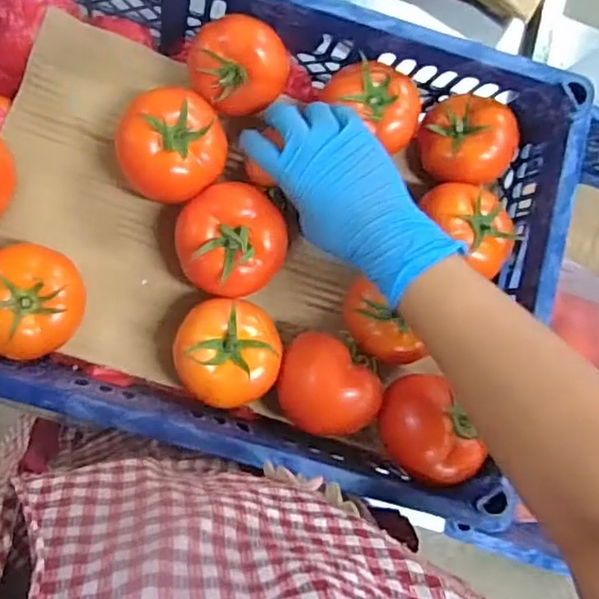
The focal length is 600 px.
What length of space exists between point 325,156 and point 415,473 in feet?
0.762

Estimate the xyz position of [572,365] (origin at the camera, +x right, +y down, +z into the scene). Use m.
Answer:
(0.142, 0.033, 0.349)

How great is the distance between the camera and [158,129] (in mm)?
416

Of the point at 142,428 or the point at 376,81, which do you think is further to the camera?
the point at 376,81

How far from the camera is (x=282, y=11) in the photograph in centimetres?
43.7

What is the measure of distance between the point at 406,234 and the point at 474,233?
95 mm

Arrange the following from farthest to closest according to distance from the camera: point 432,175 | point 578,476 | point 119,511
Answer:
point 432,175 → point 578,476 → point 119,511

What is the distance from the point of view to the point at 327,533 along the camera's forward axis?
28.3 centimetres

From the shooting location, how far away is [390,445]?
0.457 m

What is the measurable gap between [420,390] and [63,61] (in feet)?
1.244

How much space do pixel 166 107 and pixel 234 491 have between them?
0.923 feet

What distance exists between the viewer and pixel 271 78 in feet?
1.459

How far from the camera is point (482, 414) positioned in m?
0.375

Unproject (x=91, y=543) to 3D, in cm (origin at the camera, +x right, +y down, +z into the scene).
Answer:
(-8.5, 9.8, 24.2)

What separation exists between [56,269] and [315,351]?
197 mm

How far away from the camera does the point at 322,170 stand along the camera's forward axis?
16.41 inches

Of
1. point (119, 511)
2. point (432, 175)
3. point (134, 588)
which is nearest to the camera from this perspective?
point (134, 588)

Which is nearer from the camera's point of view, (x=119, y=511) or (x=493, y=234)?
(x=119, y=511)

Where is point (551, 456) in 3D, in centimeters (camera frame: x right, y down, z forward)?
(12.8, 8.0, 34.5)

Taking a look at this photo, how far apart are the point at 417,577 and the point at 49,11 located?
1.504 ft

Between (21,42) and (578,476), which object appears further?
(21,42)

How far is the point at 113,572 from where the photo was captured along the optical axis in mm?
221

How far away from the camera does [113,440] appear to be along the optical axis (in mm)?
441
